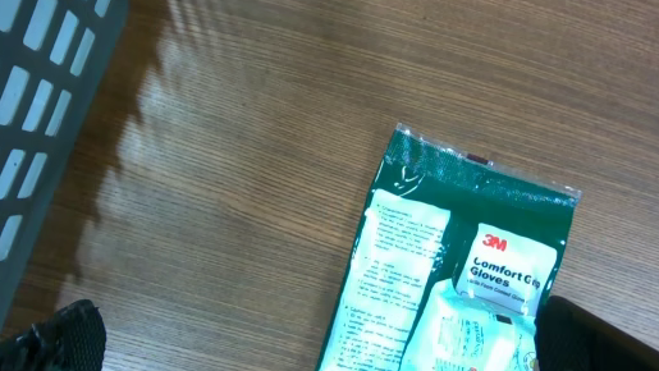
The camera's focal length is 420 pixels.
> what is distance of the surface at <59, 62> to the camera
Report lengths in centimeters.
Approx. 20.8 cm.
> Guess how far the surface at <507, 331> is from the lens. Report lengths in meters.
Approx. 0.242 m.
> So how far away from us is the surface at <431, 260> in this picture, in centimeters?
Approx. 27.2 cm.
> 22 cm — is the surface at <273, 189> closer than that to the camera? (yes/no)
No.
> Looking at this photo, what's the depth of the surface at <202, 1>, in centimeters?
Approx. 28.3 cm.
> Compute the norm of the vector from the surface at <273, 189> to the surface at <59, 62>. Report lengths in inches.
Approx. 5.6 in.
